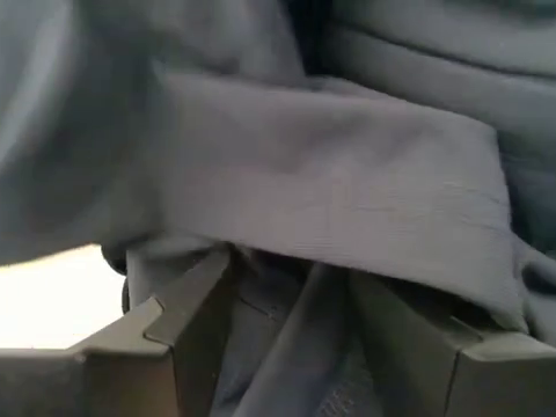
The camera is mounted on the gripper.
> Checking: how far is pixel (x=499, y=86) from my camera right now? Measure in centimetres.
Maybe 8.9 centimetres.
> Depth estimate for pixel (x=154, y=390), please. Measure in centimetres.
Close to 5.0 centimetres.
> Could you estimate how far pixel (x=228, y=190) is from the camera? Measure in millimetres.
That's 91 millimetres.
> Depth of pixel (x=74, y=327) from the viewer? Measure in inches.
It's about 10.1 inches away.
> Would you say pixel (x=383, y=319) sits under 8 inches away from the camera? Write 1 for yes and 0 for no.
1
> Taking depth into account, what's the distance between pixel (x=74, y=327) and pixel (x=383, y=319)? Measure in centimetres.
24.6 centimetres
